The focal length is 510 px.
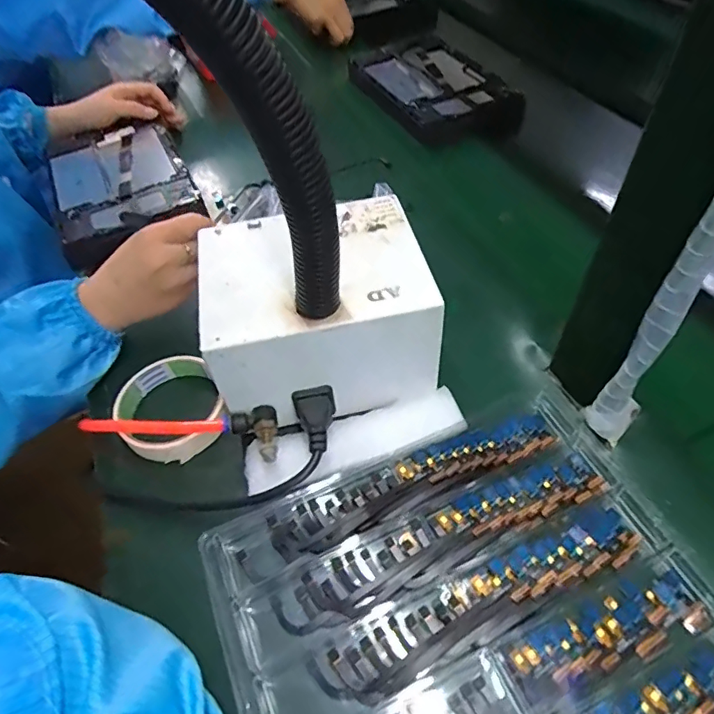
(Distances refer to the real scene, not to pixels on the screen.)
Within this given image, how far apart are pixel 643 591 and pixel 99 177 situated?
62.6 cm

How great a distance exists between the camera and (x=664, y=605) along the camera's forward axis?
0.969ft

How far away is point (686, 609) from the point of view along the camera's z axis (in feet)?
0.962

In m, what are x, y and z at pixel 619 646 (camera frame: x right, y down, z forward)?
(0.147, 0.163, 0.284)

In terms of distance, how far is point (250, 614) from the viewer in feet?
0.985

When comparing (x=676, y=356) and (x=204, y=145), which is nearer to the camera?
(x=676, y=356)

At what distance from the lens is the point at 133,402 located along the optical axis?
0.415 meters

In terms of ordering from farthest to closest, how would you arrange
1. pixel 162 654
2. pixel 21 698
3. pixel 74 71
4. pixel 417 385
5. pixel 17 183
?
pixel 74 71, pixel 17 183, pixel 417 385, pixel 162 654, pixel 21 698

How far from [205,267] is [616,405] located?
29.2cm

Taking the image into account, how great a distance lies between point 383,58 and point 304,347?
1.769 feet

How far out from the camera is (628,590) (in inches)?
11.79

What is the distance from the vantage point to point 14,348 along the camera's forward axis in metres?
0.381

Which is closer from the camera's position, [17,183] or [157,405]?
[157,405]

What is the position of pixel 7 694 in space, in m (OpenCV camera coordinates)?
(-0.138, 0.133, 0.197)

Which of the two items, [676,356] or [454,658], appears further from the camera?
[676,356]

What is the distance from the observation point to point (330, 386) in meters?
0.360

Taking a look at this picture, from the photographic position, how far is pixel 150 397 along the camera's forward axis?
1.390 ft

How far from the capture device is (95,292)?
40.9 centimetres

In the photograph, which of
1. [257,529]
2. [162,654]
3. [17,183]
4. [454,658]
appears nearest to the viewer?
[162,654]

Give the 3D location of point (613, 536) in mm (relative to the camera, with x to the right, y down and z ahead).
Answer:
(159, 111, 315)

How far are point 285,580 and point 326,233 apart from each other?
0.209 m

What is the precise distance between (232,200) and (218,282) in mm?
275

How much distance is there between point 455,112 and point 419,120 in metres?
0.043
